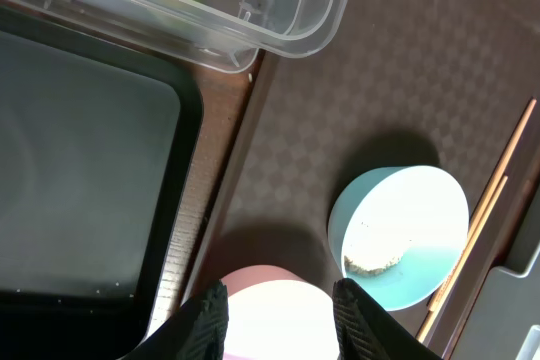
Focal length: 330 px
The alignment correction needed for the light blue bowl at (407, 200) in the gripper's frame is 11 centimeters right and 7 centimeters down.
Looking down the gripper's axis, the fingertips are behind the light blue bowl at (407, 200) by 18 centimeters.
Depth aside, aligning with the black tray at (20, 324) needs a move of 17 centimeters left and 10 centimeters down.
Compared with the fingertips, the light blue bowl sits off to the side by 11 centimeters right.
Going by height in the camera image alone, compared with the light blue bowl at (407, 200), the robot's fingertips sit lower.
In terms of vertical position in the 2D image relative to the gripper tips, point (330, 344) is further down.
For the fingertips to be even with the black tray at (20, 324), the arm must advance 7 centimeters.
